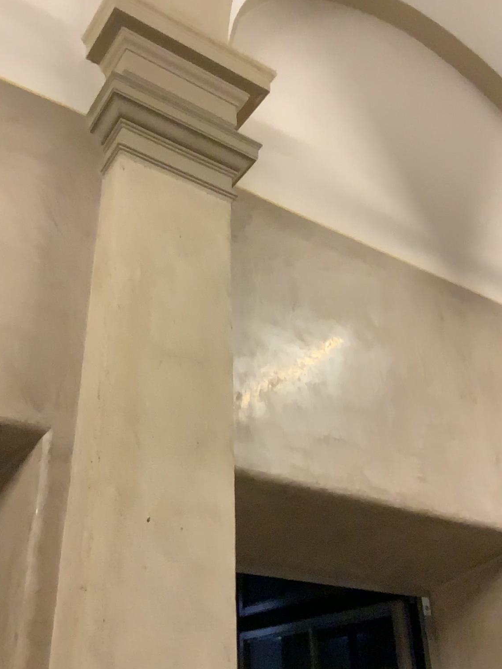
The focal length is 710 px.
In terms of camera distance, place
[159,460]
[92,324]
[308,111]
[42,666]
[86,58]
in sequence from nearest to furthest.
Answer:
[42,666] < [159,460] < [92,324] < [86,58] < [308,111]

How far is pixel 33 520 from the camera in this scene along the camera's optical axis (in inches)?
86.2

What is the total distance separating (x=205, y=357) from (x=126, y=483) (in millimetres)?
637

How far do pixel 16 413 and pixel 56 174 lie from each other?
1074 mm

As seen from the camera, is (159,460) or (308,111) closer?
(159,460)

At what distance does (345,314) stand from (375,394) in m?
0.43

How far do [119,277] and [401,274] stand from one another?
1.91 meters

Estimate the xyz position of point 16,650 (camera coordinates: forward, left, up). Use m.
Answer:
(2.00, 0.67, -0.90)

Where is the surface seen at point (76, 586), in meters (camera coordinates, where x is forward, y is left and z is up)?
(1.99, 0.50, -0.72)

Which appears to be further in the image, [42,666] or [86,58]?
[86,58]

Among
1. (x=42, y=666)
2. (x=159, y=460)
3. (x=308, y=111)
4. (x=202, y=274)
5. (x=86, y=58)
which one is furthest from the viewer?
(x=308, y=111)

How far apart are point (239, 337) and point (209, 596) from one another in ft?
3.88

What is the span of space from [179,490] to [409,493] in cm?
133

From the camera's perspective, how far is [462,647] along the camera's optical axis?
11.8 feet

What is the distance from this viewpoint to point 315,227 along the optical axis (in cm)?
373

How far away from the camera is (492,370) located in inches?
159

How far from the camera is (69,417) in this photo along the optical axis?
2338 millimetres

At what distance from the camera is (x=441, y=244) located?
14.6ft

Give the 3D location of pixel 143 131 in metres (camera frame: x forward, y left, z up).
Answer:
(2.98, 0.46, 0.86)

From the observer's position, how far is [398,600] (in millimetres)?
3727

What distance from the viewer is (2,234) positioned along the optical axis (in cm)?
257

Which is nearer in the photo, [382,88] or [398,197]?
[398,197]

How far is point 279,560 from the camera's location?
10.7 feet
